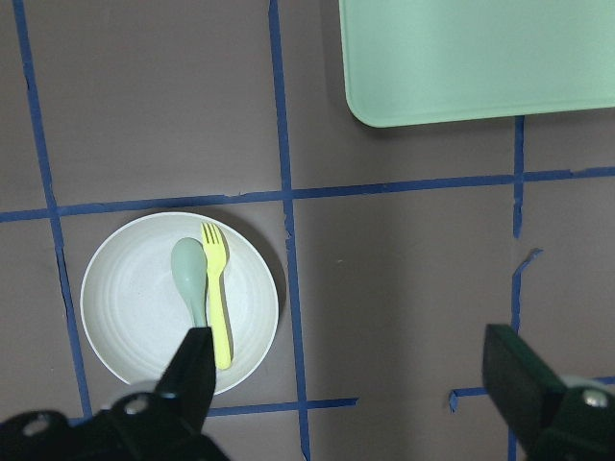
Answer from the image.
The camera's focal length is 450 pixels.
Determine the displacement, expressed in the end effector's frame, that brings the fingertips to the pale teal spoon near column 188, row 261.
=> 15cm left / 6cm down / 29cm forward
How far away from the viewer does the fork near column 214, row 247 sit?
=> 46cm
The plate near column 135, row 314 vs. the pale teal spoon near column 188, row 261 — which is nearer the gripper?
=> the pale teal spoon
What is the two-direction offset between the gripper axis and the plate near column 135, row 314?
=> 21cm left / 12cm down
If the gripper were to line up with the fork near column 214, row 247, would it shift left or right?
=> left
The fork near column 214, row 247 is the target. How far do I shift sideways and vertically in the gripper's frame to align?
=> 12cm left / 4cm down
